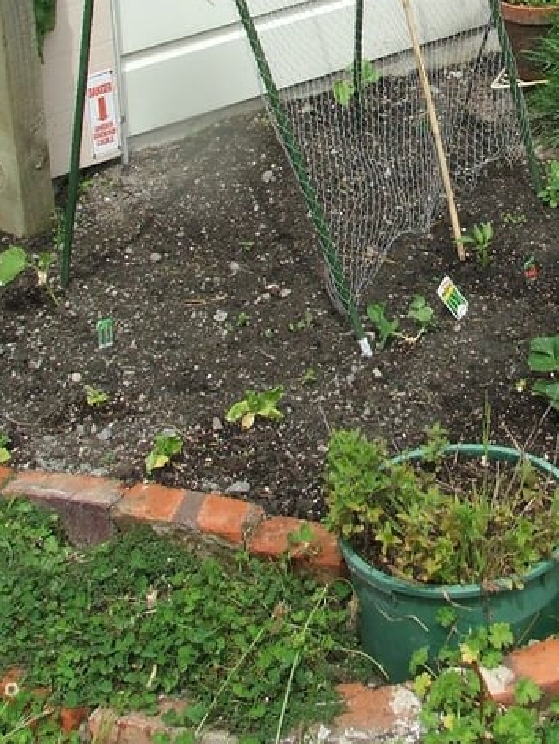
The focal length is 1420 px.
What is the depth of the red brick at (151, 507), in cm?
330.5
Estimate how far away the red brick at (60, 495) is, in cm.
337.5
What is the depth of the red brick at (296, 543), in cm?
319.7
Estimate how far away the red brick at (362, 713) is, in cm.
285.9
